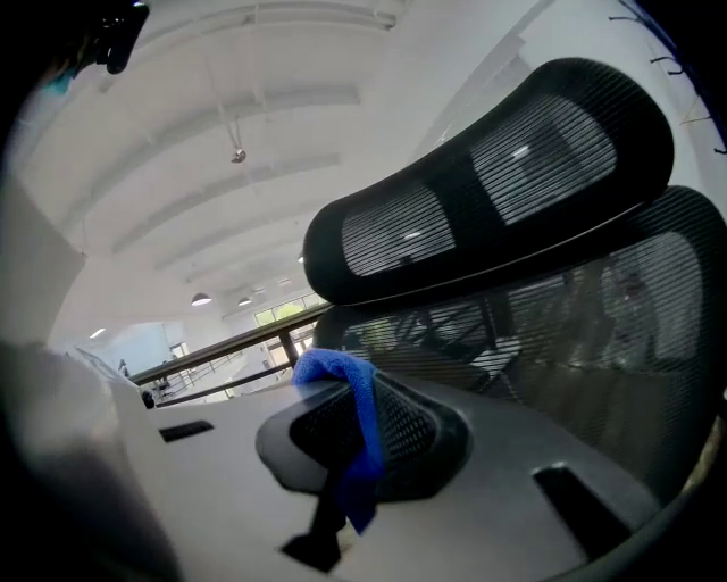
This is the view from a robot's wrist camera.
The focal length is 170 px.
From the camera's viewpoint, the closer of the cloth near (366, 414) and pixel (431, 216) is the cloth near (366, 414).
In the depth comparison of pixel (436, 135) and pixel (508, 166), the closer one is pixel (508, 166).
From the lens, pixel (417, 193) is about 16.2 cm away.
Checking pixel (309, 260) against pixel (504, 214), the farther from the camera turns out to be pixel (309, 260).
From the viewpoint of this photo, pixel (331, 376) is 8.6 cm away.
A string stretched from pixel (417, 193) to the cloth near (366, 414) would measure 19.3 cm.
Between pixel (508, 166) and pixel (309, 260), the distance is 21.8 cm.
